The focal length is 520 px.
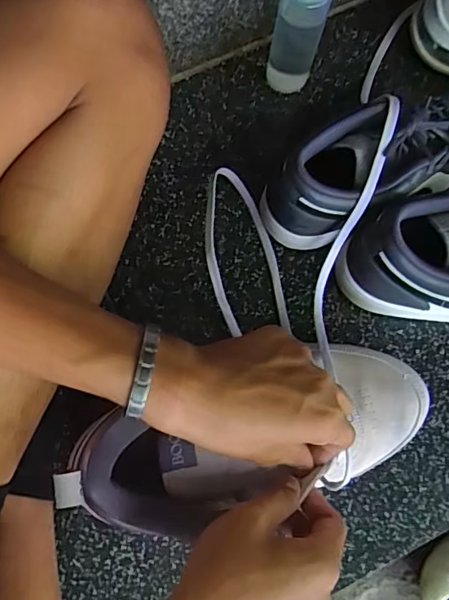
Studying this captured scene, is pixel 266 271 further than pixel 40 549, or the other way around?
pixel 266 271

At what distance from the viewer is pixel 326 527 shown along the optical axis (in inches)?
12.94

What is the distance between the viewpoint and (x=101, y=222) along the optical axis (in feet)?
1.12

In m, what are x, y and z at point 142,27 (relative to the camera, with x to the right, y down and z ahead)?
(-0.052, -0.170, 0.328)

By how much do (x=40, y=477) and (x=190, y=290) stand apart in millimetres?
205

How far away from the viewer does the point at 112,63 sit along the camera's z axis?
320 mm

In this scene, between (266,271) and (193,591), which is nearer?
(193,591)

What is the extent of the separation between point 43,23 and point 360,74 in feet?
1.19

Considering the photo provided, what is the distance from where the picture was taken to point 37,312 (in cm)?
27.8

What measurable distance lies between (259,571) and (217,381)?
0.352 feet

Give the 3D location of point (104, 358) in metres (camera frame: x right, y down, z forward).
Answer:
(-0.066, 0.032, 0.279)

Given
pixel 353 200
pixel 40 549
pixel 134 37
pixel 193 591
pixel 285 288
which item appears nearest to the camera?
pixel 193 591

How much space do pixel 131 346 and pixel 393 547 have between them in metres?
0.31

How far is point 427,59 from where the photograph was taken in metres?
0.55

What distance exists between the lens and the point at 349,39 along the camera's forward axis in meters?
0.56

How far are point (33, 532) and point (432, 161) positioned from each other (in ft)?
1.37

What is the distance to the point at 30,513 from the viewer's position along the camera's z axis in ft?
1.24

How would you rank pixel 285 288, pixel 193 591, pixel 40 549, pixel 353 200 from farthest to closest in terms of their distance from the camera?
pixel 285 288 > pixel 353 200 > pixel 40 549 > pixel 193 591

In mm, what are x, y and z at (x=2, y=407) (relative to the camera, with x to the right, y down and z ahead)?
(-148, 71, 334)

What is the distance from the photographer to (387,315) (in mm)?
481

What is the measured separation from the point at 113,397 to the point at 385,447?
236 millimetres

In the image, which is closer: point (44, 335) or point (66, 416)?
point (44, 335)

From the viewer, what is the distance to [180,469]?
1.193 feet
